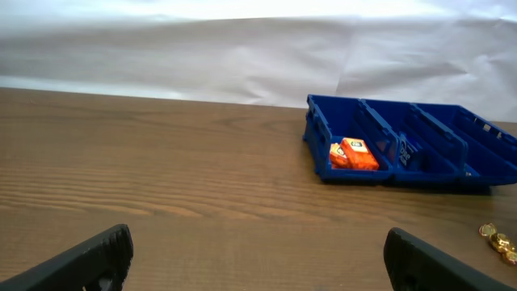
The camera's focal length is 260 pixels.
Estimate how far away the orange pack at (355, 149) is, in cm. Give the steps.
Physical span ≈ 5.5 cm
Edge pixels: (348, 138), (367, 169)
Span in pixels = √((367 − 348)² + (169 − 138)²) = 36 px
Distance = focal length × physical span / span in pixels = 260 × 5.5 / 36 = 39.7 cm
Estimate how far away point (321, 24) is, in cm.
50.7
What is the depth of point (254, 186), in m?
0.37
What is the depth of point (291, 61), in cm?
54.6
